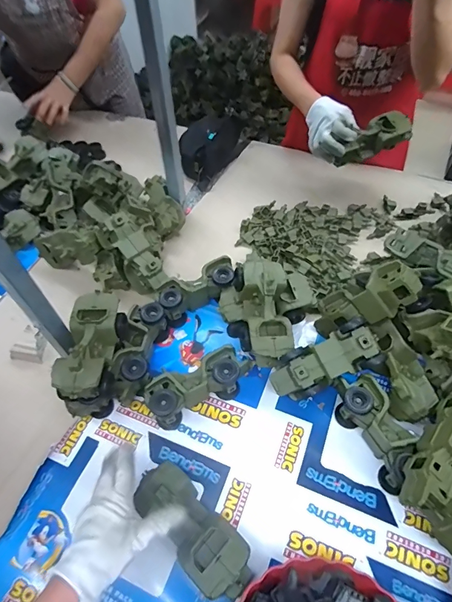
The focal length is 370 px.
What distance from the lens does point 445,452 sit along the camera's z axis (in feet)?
1.587

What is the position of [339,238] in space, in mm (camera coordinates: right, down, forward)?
(261, -145, 868)

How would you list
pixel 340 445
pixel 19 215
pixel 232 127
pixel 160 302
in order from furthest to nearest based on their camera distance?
1. pixel 232 127
2. pixel 19 215
3. pixel 160 302
4. pixel 340 445

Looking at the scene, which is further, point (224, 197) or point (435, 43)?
point (224, 197)

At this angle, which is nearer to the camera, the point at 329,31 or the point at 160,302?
the point at 160,302

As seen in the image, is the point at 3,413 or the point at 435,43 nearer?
the point at 3,413

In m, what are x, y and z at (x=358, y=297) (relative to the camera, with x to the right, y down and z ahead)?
(0.226, -0.006, 0.644)

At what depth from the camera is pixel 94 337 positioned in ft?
1.977

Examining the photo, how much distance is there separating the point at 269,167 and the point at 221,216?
234 millimetres

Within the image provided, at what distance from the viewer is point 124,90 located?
4.218ft

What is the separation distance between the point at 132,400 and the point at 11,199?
64.3 cm

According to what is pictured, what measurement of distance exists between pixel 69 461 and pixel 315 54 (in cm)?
101.3

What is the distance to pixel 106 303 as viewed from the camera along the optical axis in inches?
24.66

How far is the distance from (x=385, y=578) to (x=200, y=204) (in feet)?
2.739

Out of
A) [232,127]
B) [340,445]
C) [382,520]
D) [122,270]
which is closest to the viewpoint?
[382,520]

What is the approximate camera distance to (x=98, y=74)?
3.857 feet

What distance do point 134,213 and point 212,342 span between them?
0.363 metres

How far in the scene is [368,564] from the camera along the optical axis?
0.519 meters

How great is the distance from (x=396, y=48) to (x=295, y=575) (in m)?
1.002

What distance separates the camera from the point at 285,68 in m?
0.930

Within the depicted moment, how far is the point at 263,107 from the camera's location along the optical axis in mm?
2248

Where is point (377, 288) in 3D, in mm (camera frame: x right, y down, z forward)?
(254, -21, 632)

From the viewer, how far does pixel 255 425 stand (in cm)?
64.1
